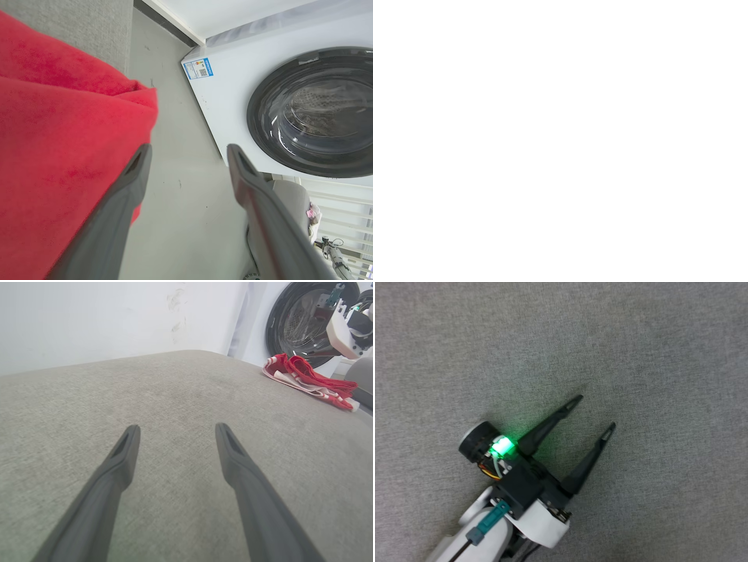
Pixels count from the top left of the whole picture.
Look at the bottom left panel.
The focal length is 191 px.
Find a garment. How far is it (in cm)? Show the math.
Location: (308, 379)
Edge pixels: (267, 359), (351, 396)
Size in pixels = √((351 − 267)² + (396 − 359)²) = 92 px
Physical size ≈ 16.5 cm
Depth = focal length × physical size ÷ size in pixels = 191 × 16.5 ÷ 92 = 34.3 cm
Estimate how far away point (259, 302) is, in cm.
98.9
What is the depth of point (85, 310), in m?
0.435
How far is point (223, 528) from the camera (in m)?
0.109
